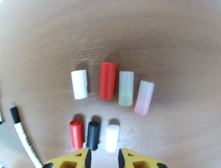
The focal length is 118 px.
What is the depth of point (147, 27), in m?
0.118
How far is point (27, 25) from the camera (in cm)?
13.8
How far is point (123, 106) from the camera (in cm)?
13.9
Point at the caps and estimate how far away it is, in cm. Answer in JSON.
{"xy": [107, 81], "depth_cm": 12.3}
